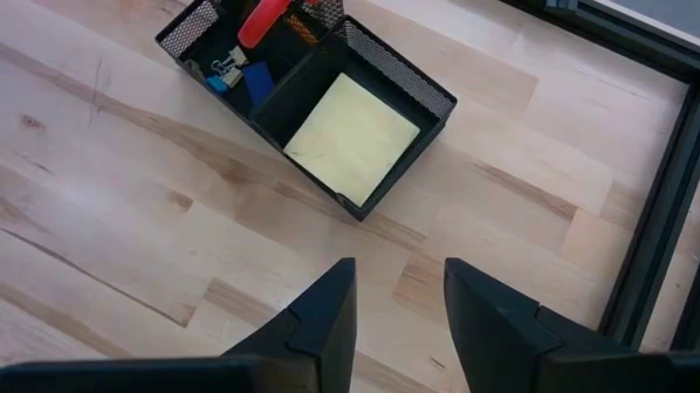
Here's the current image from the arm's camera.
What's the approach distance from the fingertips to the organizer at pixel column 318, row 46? approx. 0.204 metres
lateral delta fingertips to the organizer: 0.050 metres to the left
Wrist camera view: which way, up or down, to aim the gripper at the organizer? up
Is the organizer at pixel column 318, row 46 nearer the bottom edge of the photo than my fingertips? no
